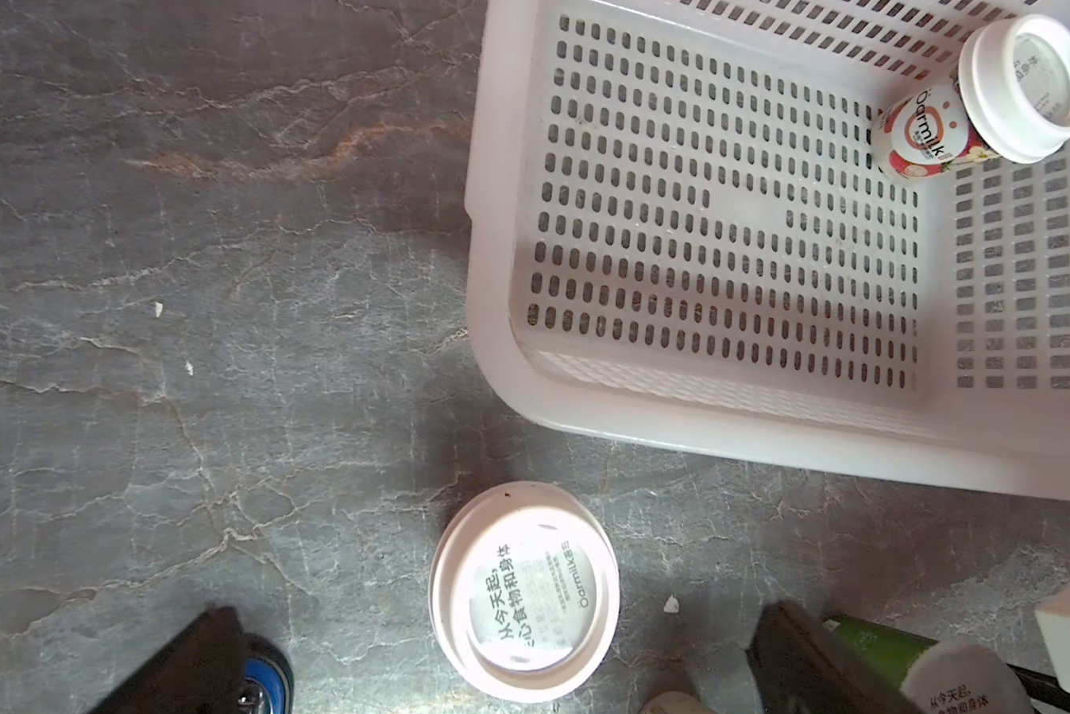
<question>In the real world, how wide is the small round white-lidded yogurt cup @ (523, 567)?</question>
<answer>approx. 7 cm</answer>
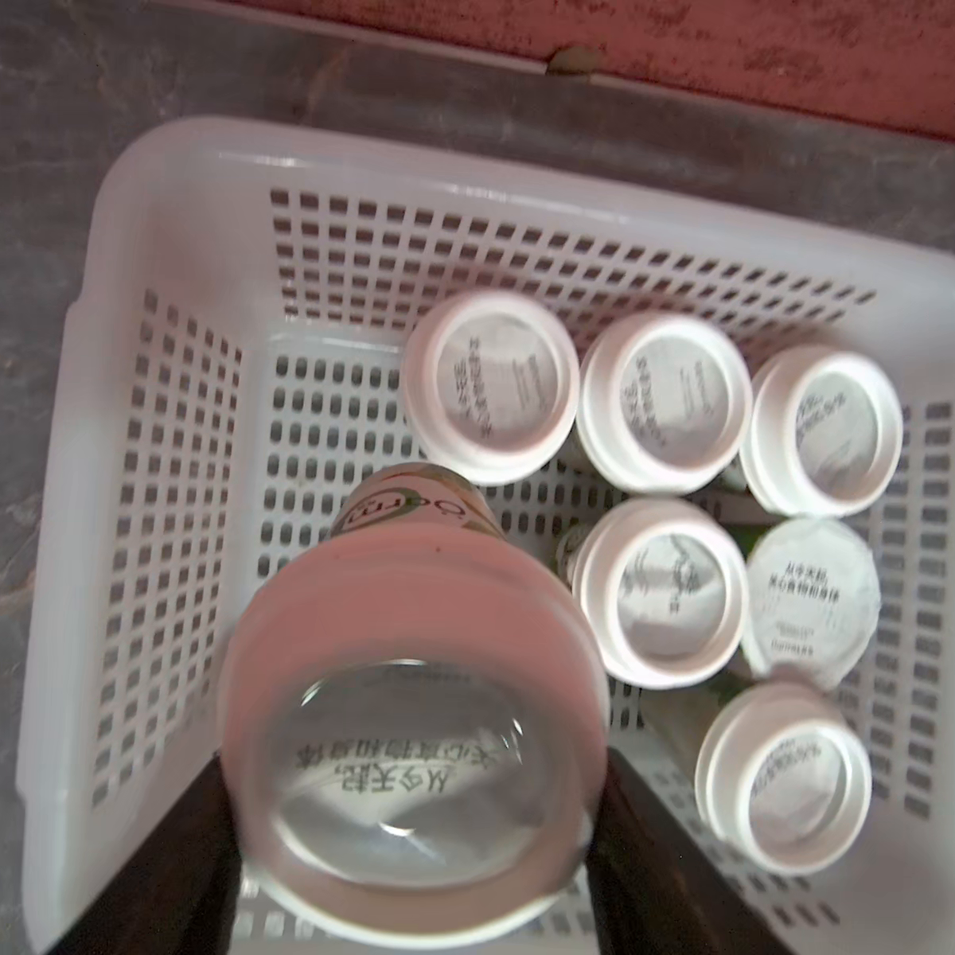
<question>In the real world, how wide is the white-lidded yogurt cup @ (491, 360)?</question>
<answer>approx. 7 cm</answer>
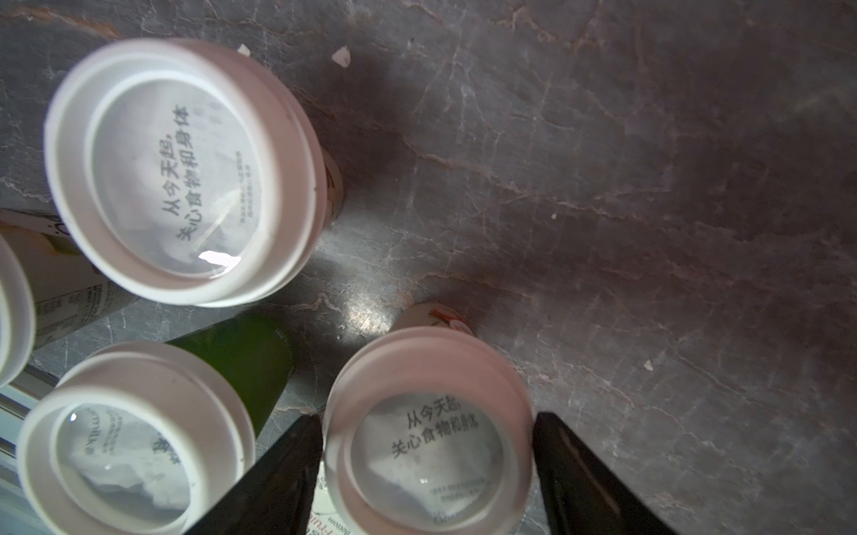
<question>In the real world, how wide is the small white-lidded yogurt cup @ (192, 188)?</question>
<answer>approx. 7 cm</answer>
